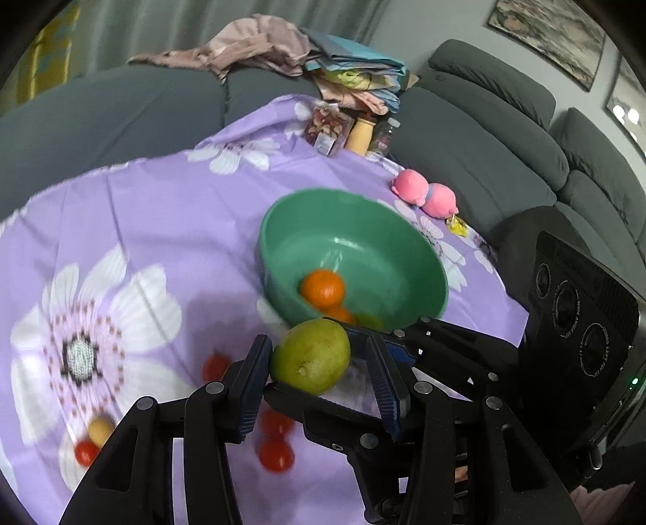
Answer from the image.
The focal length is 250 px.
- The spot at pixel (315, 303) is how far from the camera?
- I'd estimate 0.242 m.
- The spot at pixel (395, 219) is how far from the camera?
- I'd estimate 0.308 m.
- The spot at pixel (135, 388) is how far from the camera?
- I'd estimate 0.151 m.
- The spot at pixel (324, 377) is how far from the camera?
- I'd estimate 0.104 m.
